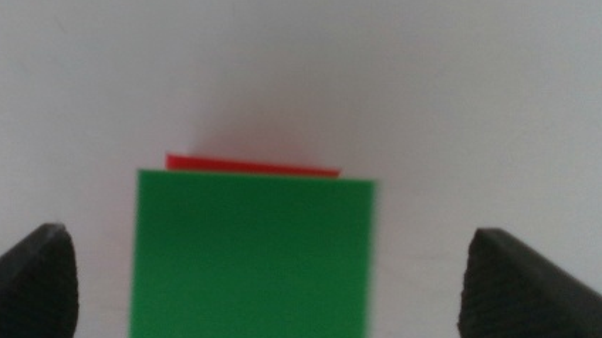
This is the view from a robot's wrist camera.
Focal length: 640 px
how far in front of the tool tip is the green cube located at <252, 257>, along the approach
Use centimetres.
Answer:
~1.8 cm
